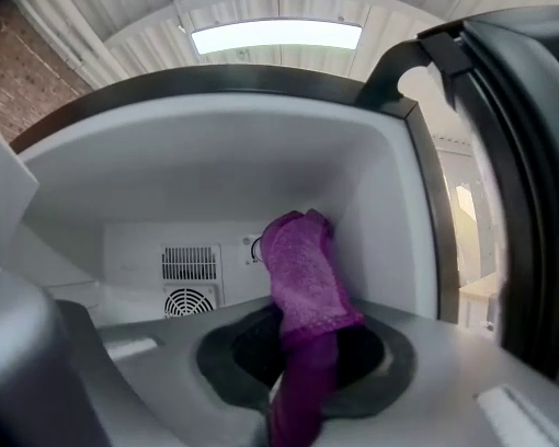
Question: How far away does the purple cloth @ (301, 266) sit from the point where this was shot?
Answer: approximately 9cm

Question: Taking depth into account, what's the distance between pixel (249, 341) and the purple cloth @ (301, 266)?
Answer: approximately 5cm

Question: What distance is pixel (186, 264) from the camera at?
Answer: approximately 22cm

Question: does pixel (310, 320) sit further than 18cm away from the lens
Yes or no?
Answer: no

